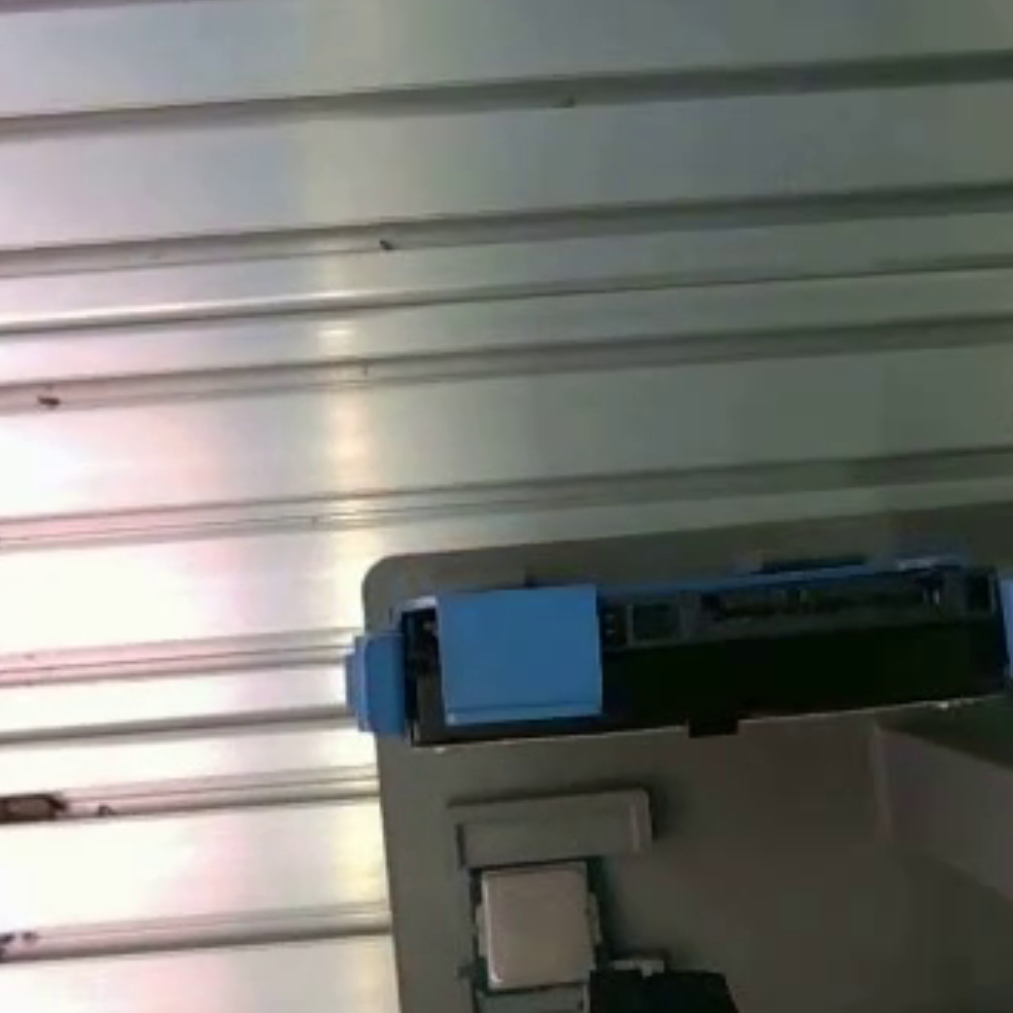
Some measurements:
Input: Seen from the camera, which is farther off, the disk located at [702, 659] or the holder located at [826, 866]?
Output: holder
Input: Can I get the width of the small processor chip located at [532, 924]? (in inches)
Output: 1.3
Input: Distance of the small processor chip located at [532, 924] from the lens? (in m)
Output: 0.339
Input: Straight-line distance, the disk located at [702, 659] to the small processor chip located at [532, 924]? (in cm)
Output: 16.3
